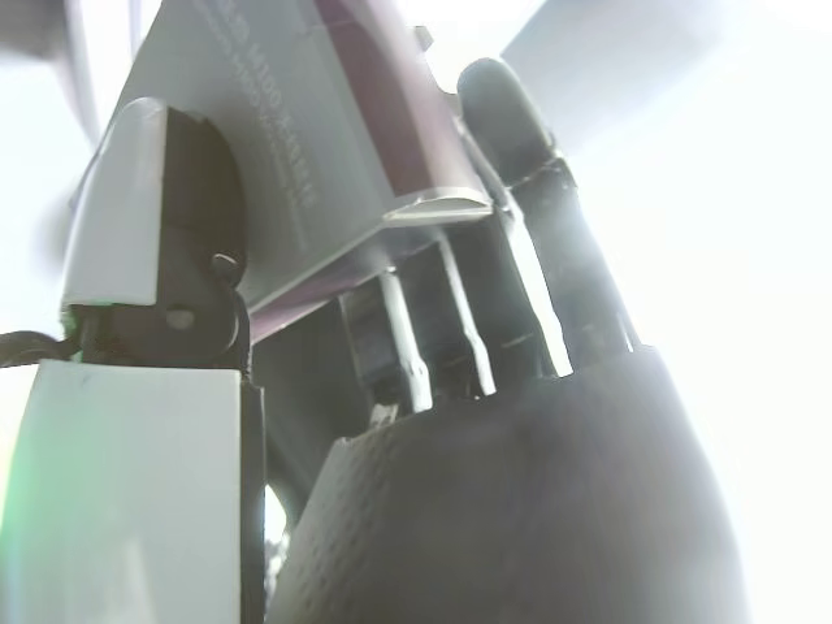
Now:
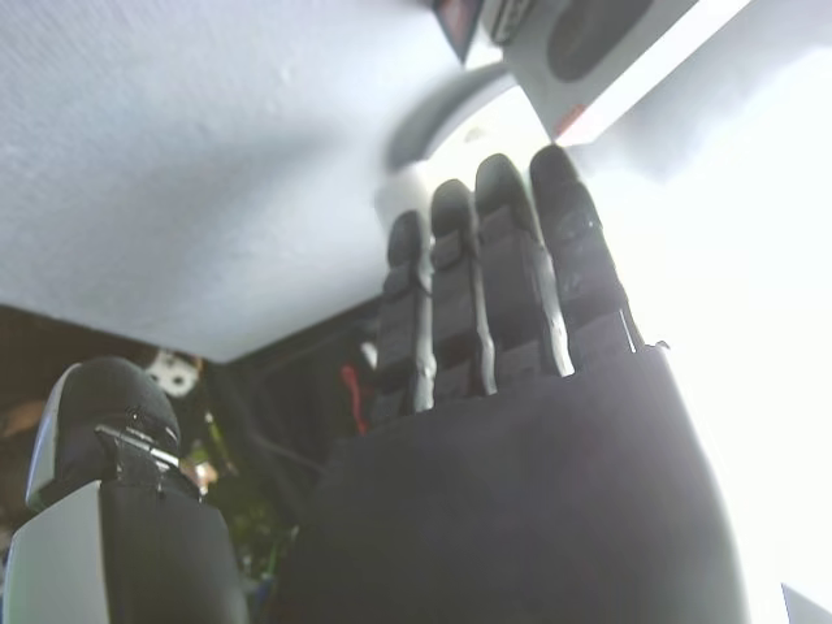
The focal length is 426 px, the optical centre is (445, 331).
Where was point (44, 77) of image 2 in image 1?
out of view
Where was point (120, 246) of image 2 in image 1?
out of view
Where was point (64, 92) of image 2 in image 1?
out of view
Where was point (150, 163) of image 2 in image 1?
out of view
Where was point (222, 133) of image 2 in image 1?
out of view
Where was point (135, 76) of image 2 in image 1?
out of view
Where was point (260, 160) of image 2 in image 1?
out of view
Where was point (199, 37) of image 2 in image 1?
out of view
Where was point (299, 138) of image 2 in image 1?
out of view
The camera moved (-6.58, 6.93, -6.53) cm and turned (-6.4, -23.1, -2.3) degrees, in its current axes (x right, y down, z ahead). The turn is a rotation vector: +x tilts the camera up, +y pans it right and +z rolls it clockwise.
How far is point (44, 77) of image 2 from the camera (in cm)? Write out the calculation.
Match in image 1: out of view, so can't triangulate
Depth: about 18.2 cm
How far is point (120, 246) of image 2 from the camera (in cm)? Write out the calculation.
Match in image 1: out of view, so can't triangulate
Depth: about 32.8 cm
